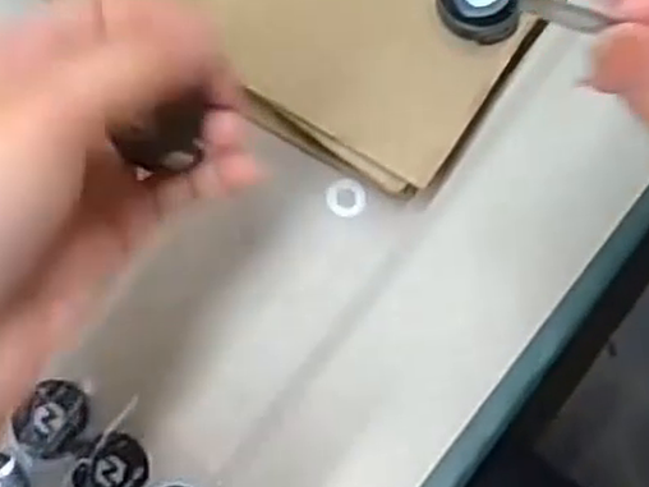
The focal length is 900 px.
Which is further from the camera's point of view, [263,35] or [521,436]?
[521,436]

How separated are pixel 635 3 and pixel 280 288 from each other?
0.176m

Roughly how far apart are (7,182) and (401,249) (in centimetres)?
15.8

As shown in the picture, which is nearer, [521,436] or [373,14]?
[373,14]

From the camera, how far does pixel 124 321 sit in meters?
0.321

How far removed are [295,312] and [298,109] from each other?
0.227 ft

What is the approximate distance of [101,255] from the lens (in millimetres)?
230

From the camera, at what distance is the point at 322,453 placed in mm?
305

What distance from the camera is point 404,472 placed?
301 millimetres

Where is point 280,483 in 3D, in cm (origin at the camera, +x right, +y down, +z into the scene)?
(-1.3, 7.8, 30.5)

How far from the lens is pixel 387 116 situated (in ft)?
0.998

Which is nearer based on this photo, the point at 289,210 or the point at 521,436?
the point at 289,210

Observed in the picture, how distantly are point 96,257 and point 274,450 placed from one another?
0.354 feet

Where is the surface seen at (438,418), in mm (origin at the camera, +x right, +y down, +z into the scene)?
(38, 58, 302)

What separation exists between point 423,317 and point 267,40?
11.0 centimetres

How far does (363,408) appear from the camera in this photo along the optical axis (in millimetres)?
305

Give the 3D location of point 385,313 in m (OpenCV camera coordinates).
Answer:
(0.021, 0.024, 0.310)

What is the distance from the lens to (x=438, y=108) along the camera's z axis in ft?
0.989

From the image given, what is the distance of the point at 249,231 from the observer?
12.61 inches

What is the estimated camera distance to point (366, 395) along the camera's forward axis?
12.02 inches

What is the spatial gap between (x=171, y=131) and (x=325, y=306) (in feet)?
0.331
